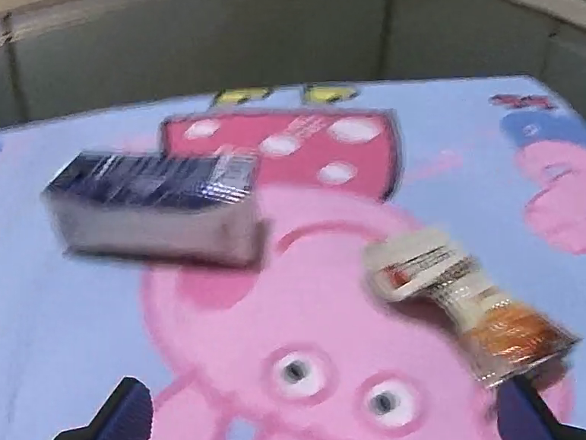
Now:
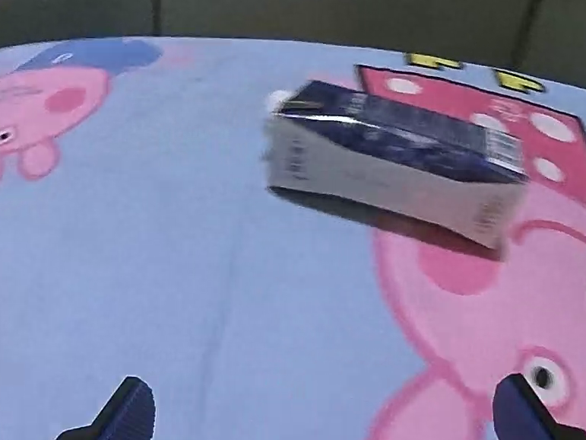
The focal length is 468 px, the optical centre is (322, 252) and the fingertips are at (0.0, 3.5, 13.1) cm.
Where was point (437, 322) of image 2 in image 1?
[192, 337]
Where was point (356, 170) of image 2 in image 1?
[112, 223]
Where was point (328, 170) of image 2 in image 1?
[91, 229]
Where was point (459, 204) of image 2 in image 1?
[200, 231]
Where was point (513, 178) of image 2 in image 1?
[231, 199]
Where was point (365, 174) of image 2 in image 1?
[120, 225]
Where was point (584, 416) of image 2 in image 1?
[346, 403]
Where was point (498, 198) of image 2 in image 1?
[225, 219]
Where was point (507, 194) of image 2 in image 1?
[230, 214]
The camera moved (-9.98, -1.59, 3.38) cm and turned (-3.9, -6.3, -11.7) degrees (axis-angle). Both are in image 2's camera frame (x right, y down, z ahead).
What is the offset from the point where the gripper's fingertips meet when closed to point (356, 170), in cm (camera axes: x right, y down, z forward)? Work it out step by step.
In image 1: (112, 223)
Lens distortion: too large to triangulate
Depth by eye ≈ 21.9 cm
Right of the camera = (x - centre x) · depth / focal length = (356 - 322) · 21.9 / 468 = 1.6 cm
Down from the camera = (y - centre y) · depth / focal length = (170 - 252) · 21.9 / 468 = -3.8 cm
From the fingertips = (right, down, depth) - fingertips = (1.6, -3.8, 21.9) - (0.0, 3.5, 13.1) = (1.6, -7.3, 8.8) cm
Between the fingers? no
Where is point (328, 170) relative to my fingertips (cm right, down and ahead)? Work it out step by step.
In image 1: (91, 229)
Lens distortion: too large to triangulate
Depth by eye ≈ 22.2 cm
Right of the camera = (x - centre x) · depth / focal length = (328 - 322) · 22.2 / 468 = 0.3 cm
Down from the camera = (y - centre y) · depth / focal length = (170 - 252) · 22.2 / 468 = -3.9 cm
From the fingertips = (right, down, depth) - fingertips = (0.3, -3.9, 22.2) - (0.0, 3.5, 13.1) = (0.3, -7.4, 9.1) cm
Between the fingers? no
